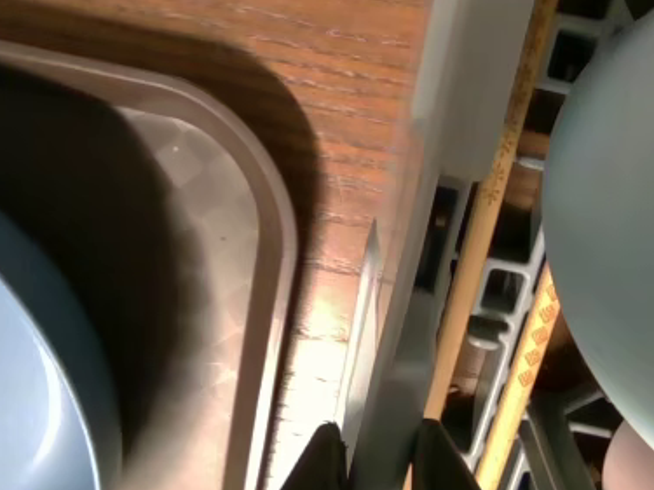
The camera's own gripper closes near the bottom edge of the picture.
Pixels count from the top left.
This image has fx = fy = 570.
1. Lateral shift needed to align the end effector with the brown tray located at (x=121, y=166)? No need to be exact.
Left by 8 centimeters.
